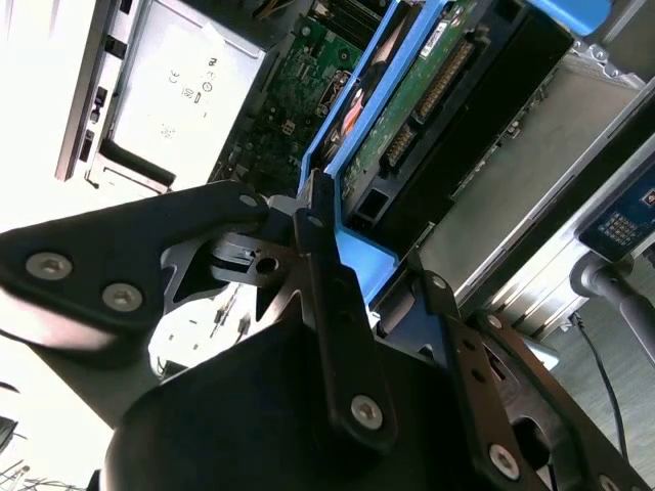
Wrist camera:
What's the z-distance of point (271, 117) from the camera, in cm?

42.0

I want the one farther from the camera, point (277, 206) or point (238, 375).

point (277, 206)

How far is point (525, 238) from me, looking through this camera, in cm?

32.3

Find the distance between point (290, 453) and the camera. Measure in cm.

6.0

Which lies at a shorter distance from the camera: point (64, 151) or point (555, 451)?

point (555, 451)

